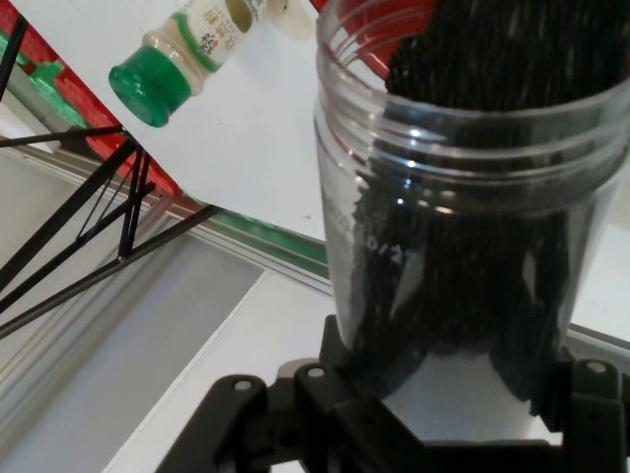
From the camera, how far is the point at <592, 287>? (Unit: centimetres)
37.4 centimetres
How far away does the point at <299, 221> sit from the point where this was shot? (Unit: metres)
0.618 metres
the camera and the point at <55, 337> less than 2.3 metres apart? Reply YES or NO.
YES
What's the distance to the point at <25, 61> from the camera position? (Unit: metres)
1.046 metres
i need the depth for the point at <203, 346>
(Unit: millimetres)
913 millimetres
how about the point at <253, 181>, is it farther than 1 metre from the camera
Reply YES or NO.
NO
